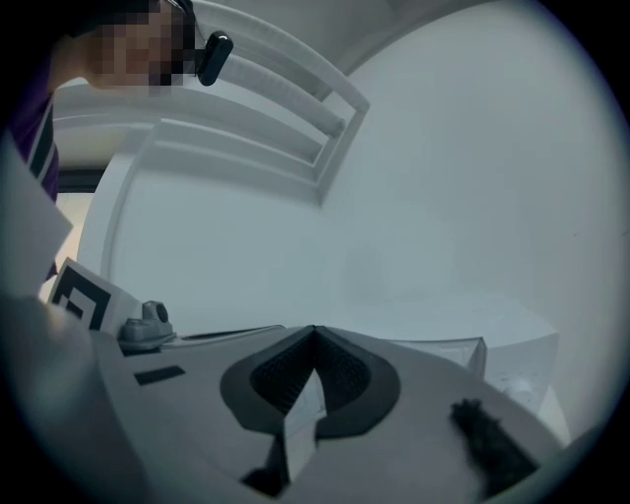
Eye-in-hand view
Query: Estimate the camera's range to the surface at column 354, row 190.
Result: 70cm
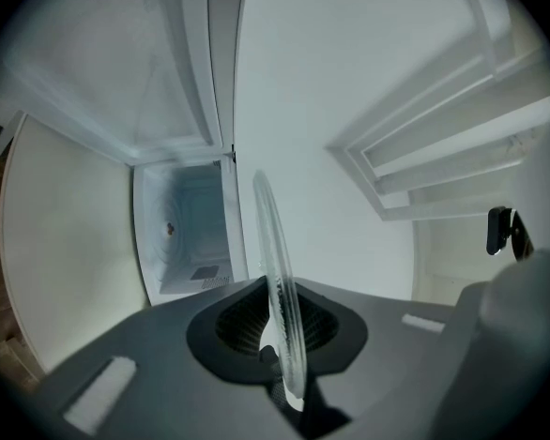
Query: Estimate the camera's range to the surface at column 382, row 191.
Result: 88cm
